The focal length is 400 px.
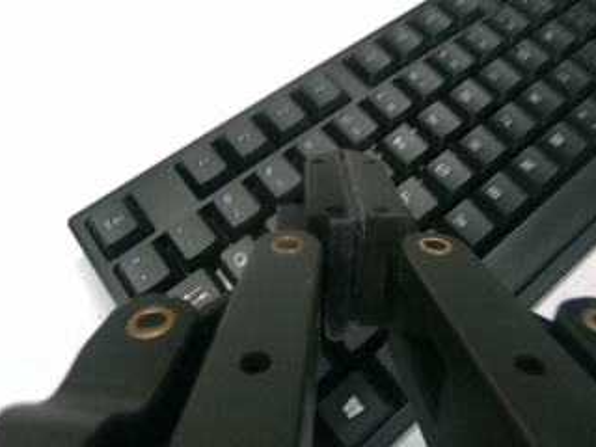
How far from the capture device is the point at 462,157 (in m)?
0.16

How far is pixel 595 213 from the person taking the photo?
148mm

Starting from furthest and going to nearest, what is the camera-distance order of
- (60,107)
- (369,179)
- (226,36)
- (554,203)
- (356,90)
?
1. (226,36)
2. (60,107)
3. (356,90)
4. (554,203)
5. (369,179)

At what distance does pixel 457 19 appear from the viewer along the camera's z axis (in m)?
0.19

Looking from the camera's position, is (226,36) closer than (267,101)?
No

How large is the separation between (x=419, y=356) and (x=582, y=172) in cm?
12.9

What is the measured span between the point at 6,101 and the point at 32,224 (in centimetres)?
7.3

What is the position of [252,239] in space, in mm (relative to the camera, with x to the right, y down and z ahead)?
(-16, 6, 145)

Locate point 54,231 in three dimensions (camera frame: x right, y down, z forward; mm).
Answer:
(-99, 3, 166)

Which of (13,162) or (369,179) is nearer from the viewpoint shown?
(369,179)

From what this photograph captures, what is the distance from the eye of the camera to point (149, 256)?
0.14 meters

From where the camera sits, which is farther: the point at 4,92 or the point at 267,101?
the point at 4,92

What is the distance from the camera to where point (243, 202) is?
0.15 meters

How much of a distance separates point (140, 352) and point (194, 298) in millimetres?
79

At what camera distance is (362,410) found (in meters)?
0.12

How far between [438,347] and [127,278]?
11.0 centimetres

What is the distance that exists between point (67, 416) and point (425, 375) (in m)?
0.05

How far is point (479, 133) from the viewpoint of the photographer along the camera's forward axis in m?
0.16

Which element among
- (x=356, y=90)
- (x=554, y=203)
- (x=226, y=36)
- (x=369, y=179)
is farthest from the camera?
(x=226, y=36)

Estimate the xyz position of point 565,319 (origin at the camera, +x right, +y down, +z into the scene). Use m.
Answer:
(0.041, 0.015, 0.060)

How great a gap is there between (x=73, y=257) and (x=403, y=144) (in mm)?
138

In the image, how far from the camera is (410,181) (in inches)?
5.90

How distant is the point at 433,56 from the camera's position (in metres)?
0.18
